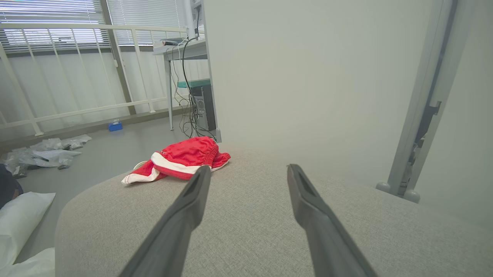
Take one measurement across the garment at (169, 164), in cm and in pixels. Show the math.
Physical span ≈ 21.8 cm
Edge pixels: (122, 180), (218, 149)
Span in the image = √((218 − 122)² + (180 − 149)²) = 101 px
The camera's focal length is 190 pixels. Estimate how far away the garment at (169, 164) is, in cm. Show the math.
Depth = focal length × physical span ÷ span in the image = 190 × 21.8 ÷ 101 = 41.0 cm
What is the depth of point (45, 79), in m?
1.80
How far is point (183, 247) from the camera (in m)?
0.07
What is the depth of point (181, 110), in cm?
275.8
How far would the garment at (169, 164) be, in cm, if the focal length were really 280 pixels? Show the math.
Depth = focal length × physical span ÷ span in the image = 280 × 21.8 ÷ 101 = 60.4 cm
